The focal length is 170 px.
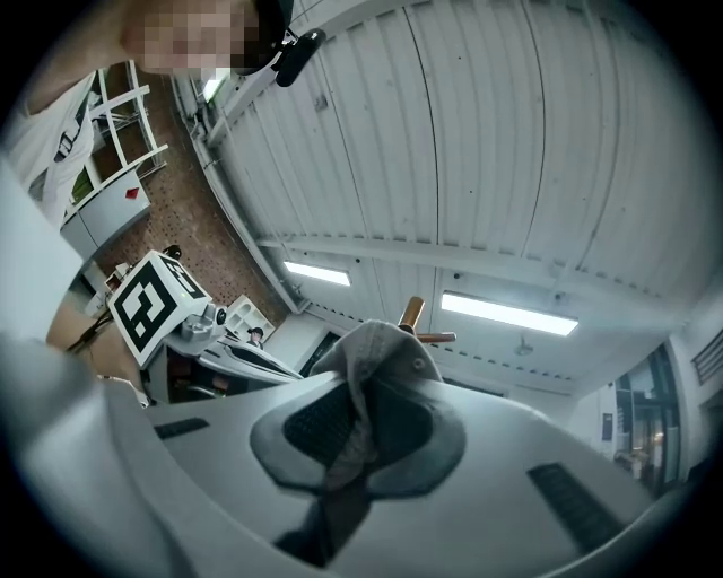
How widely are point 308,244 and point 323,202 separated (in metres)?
0.54

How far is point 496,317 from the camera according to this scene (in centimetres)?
109.9

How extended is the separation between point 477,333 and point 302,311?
323.1 centimetres

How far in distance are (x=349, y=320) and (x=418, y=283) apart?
5.950 feet

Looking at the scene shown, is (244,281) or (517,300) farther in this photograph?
(244,281)

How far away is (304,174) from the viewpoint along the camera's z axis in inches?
58.96

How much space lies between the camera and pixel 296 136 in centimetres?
121.4

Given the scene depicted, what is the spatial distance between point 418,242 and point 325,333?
8.806ft

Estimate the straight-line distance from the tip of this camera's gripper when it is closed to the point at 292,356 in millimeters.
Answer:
3354

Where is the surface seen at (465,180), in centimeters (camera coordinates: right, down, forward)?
(70.8, -73.6, 92.9)

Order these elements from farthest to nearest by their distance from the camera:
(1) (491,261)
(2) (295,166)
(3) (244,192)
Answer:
(3) (244,192) > (2) (295,166) > (1) (491,261)

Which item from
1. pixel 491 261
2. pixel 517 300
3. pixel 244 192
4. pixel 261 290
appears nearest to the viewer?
pixel 491 261

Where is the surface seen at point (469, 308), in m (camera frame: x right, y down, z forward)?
(0.839, 0.162, 1.187)

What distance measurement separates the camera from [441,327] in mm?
2108

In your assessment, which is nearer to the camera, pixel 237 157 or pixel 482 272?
pixel 482 272

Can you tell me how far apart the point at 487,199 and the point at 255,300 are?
3620 mm

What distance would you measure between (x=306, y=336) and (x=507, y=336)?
3.27 m

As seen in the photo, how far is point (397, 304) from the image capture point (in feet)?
7.31

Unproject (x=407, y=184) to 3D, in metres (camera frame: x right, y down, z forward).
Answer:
(0.351, -0.800, 1.164)

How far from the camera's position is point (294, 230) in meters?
2.21

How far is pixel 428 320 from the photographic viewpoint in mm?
2126

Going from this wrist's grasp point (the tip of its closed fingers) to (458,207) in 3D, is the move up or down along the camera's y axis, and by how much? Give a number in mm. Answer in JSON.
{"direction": "up", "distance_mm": 653}

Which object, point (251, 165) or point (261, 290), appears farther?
point (261, 290)

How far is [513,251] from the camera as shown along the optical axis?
1.04 meters

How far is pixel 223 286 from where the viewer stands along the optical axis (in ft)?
7.82

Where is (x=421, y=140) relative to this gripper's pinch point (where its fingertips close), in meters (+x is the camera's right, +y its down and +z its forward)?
(0.414, -1.053, 0.788)

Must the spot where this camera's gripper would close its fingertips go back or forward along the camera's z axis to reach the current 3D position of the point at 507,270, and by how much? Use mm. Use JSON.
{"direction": "forward", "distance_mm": 881}
